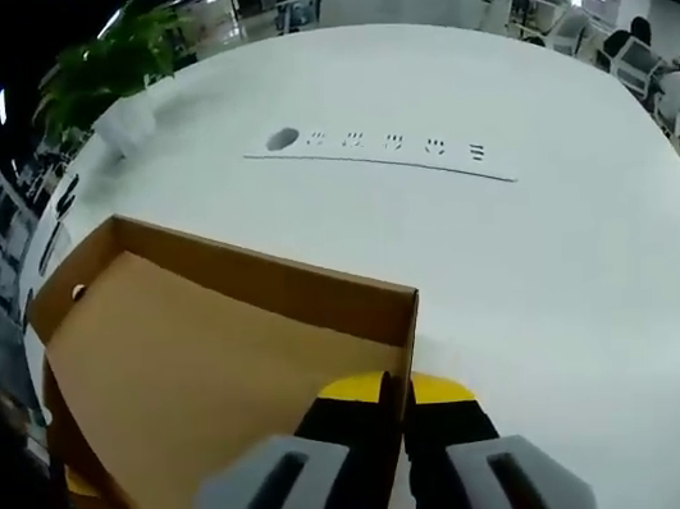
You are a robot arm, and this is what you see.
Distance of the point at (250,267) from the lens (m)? approximately 0.143 m
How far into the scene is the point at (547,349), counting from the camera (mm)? approximately 134 mm
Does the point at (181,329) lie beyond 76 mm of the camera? yes
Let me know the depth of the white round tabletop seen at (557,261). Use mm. approximately 161 mm
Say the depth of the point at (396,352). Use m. approximately 0.137 m
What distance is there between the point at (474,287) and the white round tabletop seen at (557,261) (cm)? approximately 7.9 cm
